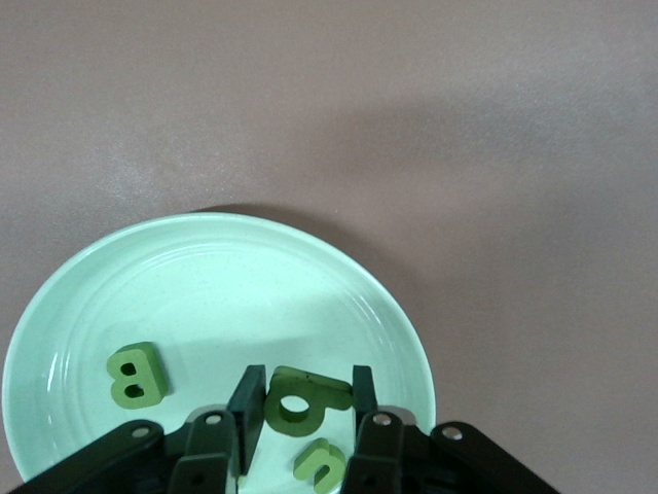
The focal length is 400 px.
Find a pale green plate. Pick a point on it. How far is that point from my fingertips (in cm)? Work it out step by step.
Where the fingertips would meet: pixel (307, 402), depth ≈ 16.4 cm
Pale green plate: pixel (231, 292), depth ≈ 19.6 cm
Ahead = object depth - fingertip depth = 19.6 - 16.4 = 3.2 cm
Right of the fingertips ≈ -3.9 cm
Down from the fingertips ≈ -4.2 cm
Straight-line distance = sqrt(ahead^2 + right^2 + down^2) = sqrt(3.2^2 + (-3.9)^2 + (-4.2)^2) = 6.6 cm
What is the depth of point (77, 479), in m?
0.091
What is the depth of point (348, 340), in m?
0.200
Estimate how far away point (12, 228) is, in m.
0.192
